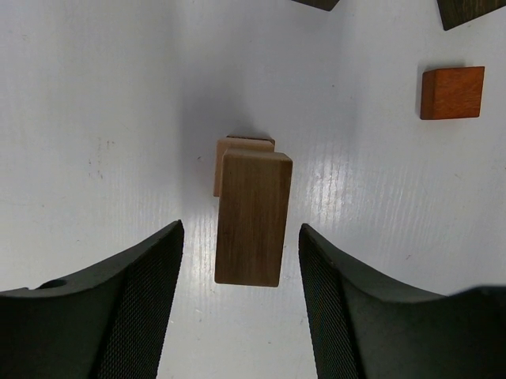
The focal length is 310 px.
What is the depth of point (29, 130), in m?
0.194
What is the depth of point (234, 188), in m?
0.129
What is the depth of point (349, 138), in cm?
20.1
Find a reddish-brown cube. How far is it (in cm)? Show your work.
Location: (452, 91)
Opposite edges: (451, 68), (453, 117)
Apparent span = √((453 - 451)² + (117 - 68)²) = 49 px
True span ≈ 2.9 cm
Distance = focal length · true span / apparent span = 310 · 2.9 / 49 = 18.3 cm
